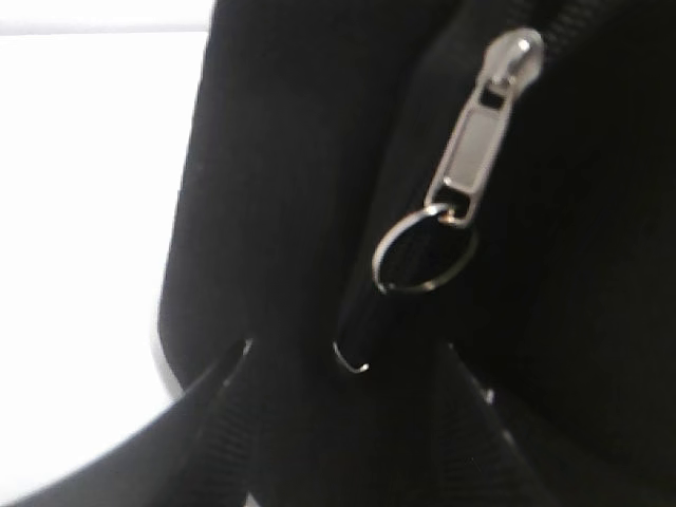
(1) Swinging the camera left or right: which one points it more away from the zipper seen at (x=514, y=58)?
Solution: left
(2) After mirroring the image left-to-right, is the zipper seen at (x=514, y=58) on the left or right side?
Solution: left
